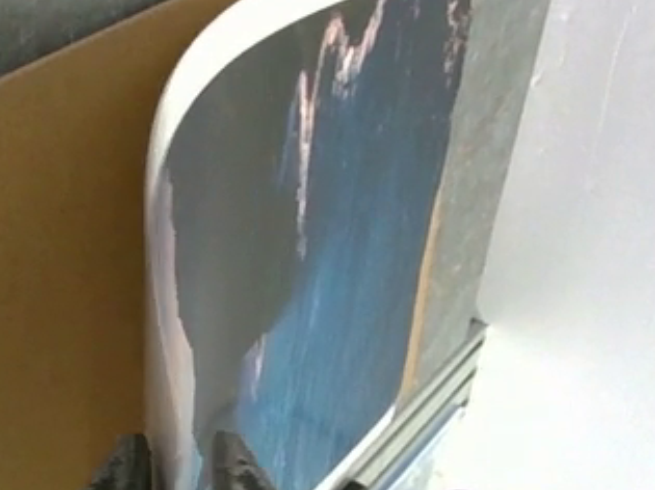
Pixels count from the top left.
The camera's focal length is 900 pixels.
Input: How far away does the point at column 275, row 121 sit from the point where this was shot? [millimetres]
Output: 318
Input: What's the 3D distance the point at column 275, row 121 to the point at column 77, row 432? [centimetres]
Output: 12.6
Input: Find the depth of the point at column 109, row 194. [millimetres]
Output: 255
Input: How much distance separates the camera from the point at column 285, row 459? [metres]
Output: 0.443
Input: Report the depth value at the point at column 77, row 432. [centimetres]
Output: 27.8
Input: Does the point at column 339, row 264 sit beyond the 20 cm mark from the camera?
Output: yes
